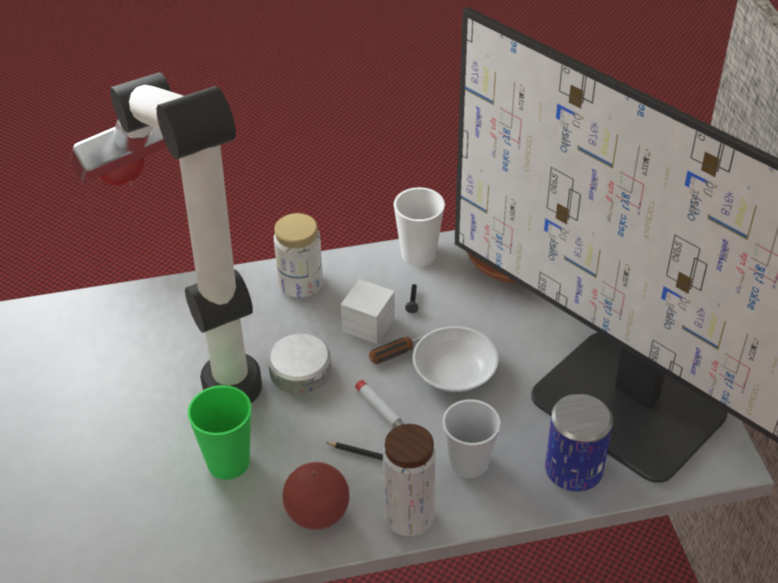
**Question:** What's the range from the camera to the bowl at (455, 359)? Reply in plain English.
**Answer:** It's roughly 5.6 ft from the lens.

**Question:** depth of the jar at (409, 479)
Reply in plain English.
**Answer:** About 4.6 ft from the camera.

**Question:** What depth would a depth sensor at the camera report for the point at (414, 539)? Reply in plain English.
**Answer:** Estimated at 4.9 ft.

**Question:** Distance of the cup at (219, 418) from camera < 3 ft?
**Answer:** Nope.

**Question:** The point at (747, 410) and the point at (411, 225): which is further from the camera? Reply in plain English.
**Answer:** The point at (411, 225) is farther.

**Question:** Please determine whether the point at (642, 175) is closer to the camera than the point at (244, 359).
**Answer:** Yep.

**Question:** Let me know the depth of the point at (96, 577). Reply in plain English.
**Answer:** It's roughly 4.8 ft from the lens.

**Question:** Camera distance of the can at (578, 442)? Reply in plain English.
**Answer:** About 4.8 ft.

